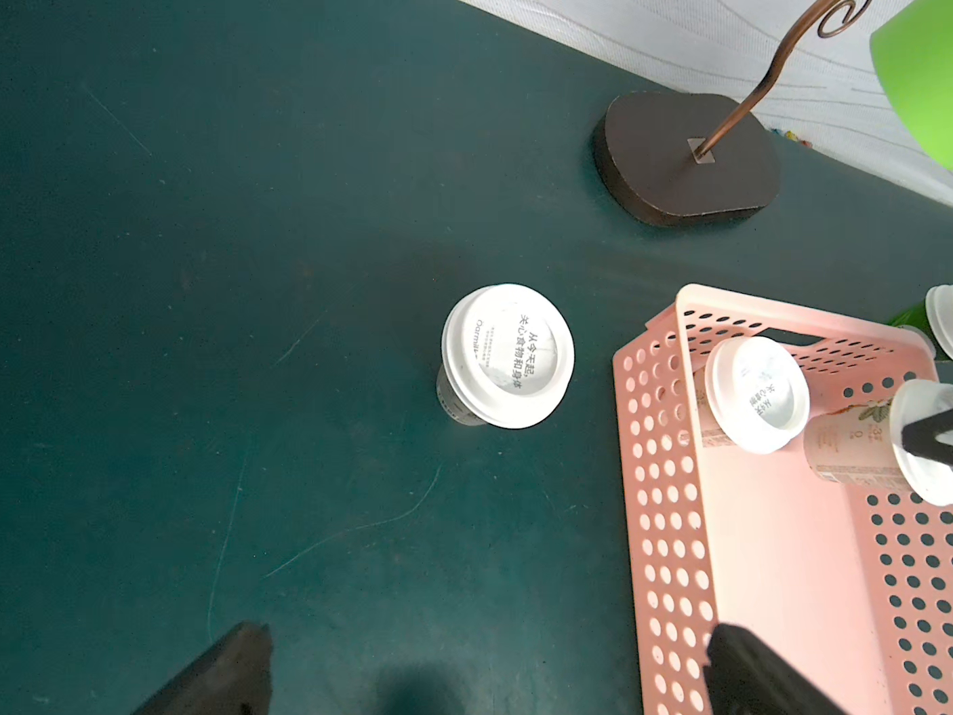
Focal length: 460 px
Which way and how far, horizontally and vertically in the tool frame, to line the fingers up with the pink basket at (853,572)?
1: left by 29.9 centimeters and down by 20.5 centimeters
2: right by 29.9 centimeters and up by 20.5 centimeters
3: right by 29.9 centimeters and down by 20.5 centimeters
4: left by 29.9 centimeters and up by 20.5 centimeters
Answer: 3
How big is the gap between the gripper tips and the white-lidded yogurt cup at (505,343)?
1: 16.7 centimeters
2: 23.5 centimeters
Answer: 1
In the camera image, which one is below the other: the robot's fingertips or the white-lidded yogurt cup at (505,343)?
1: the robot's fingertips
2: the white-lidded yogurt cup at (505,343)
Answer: 1
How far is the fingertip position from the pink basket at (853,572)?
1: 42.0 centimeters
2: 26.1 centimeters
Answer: 1
